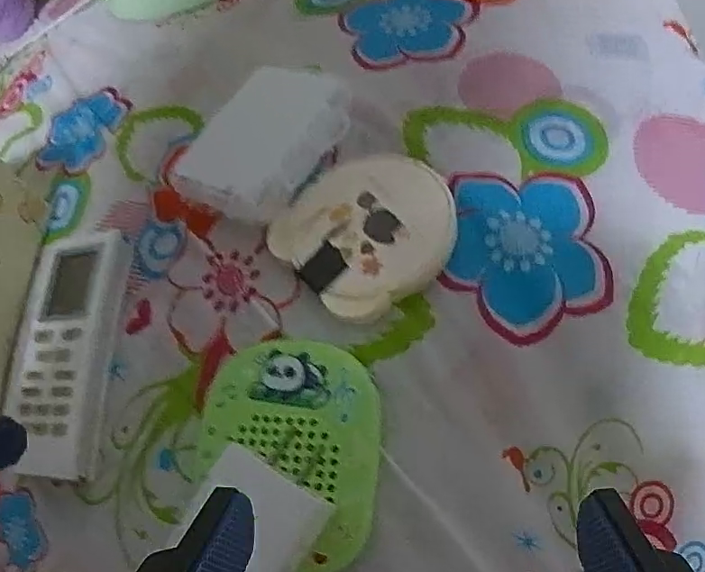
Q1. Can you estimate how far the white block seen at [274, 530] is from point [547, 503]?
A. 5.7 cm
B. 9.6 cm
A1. B. 9.6 cm

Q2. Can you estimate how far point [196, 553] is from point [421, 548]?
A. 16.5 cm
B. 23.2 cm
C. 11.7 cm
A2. C. 11.7 cm

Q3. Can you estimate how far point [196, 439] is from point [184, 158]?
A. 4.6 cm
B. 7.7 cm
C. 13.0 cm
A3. C. 13.0 cm

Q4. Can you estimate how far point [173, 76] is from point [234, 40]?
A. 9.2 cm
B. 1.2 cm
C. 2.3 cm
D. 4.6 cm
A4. D. 4.6 cm

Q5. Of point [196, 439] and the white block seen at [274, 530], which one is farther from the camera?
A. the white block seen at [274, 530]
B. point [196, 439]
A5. B. point [196, 439]

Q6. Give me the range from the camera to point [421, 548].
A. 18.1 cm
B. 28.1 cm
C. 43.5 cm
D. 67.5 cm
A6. A. 18.1 cm

